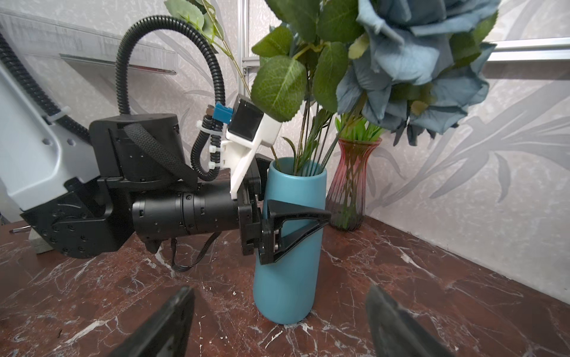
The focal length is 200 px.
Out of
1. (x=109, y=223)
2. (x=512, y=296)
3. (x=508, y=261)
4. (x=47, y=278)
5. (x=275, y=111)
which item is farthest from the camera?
(x=508, y=261)

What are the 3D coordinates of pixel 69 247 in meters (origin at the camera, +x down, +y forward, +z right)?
(0.060, 0.192, -0.200)

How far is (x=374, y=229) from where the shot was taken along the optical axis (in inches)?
20.56

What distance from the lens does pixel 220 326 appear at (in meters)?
0.288

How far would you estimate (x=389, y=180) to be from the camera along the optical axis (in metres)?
0.564

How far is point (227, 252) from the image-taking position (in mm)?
418

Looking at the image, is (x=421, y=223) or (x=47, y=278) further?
(x=421, y=223)

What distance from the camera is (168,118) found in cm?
18.6

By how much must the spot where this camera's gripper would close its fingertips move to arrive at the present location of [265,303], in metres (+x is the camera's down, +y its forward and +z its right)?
(0.114, 0.190, -0.017)

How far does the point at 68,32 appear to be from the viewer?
47.9 cm

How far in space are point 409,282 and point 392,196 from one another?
245 mm

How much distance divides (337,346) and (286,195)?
21.6 centimetres

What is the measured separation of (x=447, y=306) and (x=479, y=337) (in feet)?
0.152

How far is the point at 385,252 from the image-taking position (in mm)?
448

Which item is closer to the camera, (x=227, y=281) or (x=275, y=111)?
(x=275, y=111)

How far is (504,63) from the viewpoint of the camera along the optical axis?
379mm

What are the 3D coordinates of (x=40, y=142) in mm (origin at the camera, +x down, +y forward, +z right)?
(-29, 165, -196)

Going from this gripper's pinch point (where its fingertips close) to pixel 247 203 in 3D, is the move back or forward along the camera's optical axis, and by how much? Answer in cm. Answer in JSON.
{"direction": "forward", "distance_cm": 10.1}

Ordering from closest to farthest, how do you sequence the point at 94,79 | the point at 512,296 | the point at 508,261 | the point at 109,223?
1. the point at 109,223
2. the point at 512,296
3. the point at 508,261
4. the point at 94,79

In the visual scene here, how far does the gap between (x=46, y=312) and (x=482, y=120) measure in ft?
2.727

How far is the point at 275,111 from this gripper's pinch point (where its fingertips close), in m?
0.128

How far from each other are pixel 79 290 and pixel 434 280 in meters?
0.629

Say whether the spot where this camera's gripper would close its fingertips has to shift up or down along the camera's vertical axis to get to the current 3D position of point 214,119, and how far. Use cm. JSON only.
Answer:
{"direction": "up", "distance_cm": 10.2}

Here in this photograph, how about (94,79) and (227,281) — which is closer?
(227,281)

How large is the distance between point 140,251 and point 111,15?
1.930 feet

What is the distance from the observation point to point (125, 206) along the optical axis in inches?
8.10

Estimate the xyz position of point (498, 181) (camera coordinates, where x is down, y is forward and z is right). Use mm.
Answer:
(3, 419, 463)
